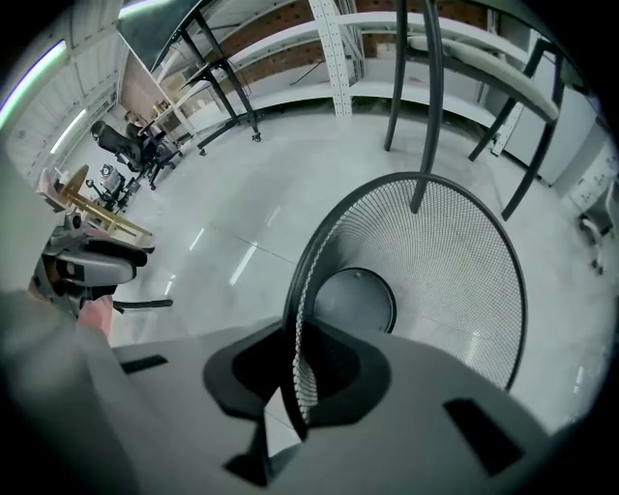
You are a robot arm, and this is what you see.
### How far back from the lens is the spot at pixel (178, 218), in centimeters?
~71.8 cm.

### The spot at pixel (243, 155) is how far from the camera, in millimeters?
~801 mm.

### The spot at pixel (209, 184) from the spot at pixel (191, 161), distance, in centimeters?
~85.6 cm.

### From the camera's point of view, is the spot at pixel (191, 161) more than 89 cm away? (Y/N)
Y.

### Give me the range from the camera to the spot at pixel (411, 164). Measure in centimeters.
~44.6 cm.

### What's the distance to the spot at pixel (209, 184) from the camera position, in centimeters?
~76.3 cm.

